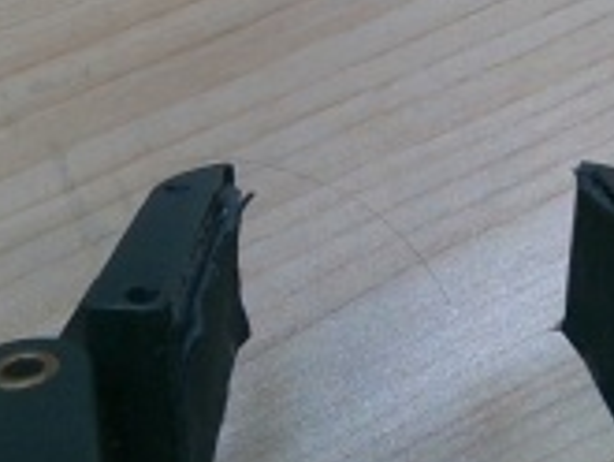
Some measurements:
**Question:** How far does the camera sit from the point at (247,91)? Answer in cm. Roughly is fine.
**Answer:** 16 cm

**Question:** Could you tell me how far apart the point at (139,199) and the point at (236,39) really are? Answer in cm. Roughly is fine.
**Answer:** 4 cm

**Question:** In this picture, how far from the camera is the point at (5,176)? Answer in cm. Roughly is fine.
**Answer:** 15 cm

